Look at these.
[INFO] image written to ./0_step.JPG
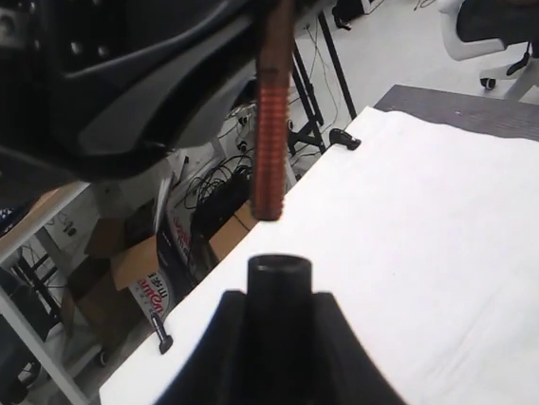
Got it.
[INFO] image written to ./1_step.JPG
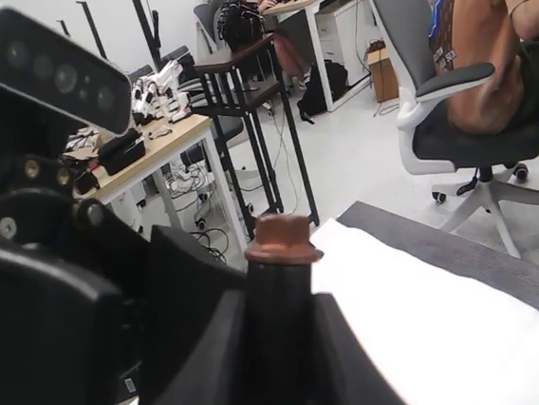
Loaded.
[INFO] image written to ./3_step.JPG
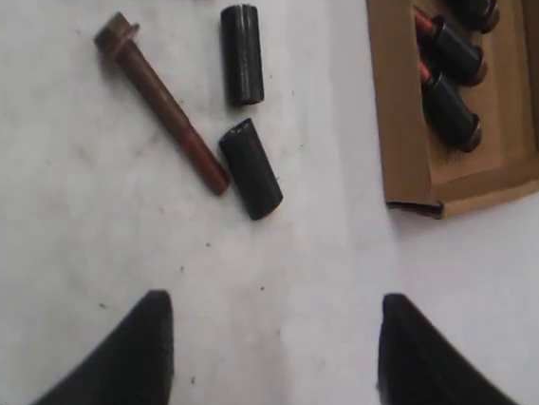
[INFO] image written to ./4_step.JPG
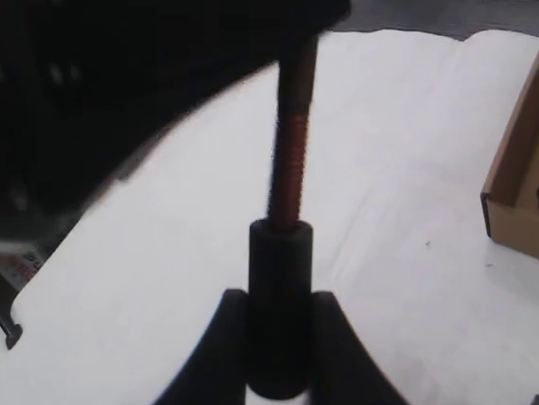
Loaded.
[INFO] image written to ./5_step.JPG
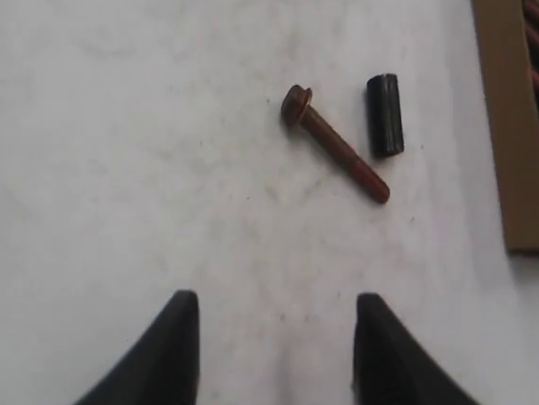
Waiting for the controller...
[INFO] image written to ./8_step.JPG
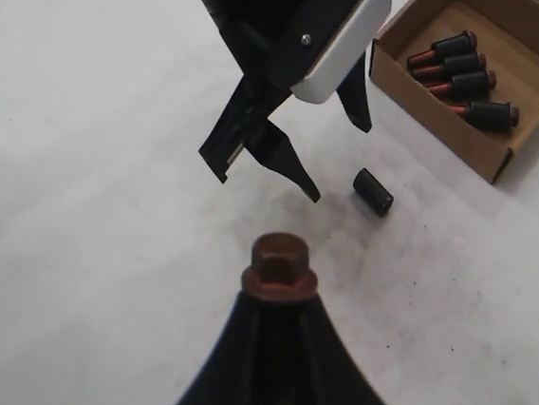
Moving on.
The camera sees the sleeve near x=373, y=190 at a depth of 378 mm.
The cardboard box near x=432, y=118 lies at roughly 410 mm from the camera.
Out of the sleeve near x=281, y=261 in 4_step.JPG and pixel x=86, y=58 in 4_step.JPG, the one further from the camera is the sleeve near x=281, y=261 in 4_step.JPG.
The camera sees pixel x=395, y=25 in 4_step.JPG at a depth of 541 mm.
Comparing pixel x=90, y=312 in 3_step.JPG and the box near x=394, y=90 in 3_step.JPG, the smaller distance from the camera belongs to pixel x=90, y=312 in 3_step.JPG.
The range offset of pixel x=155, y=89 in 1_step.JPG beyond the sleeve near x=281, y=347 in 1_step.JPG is 2047 mm.
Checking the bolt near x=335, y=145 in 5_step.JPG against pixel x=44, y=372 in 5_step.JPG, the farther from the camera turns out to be the bolt near x=335, y=145 in 5_step.JPG.
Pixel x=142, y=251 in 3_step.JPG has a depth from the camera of 200 mm.
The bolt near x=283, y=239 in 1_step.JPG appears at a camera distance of 117 mm.
